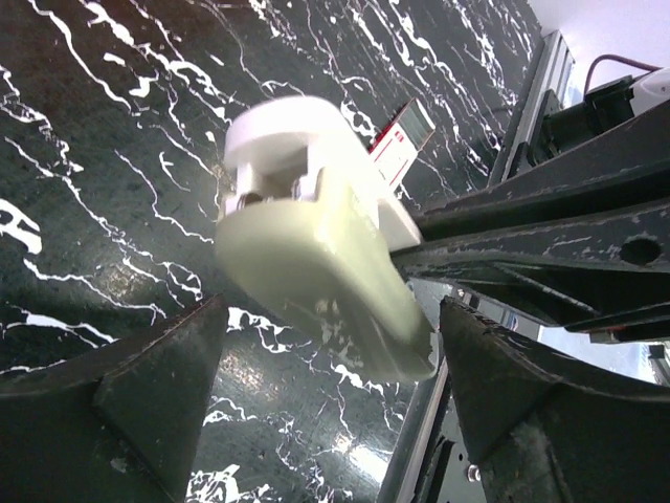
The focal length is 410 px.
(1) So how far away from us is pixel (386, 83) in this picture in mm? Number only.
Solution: 407
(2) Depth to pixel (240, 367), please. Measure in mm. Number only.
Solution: 254
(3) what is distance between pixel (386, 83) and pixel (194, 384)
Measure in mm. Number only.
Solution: 368
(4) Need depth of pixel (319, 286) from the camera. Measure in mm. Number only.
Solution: 87
